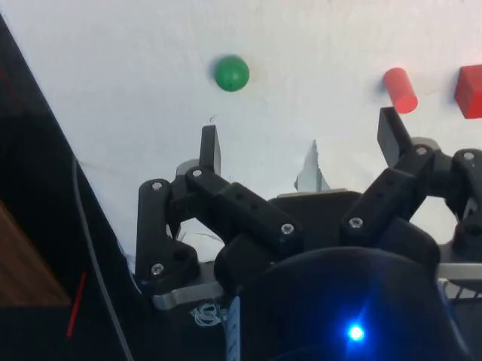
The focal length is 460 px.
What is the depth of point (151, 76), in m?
0.609
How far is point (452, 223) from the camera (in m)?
0.823
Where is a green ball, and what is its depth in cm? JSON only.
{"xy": [231, 69], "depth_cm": 55.8}
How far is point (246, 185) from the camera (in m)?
0.763
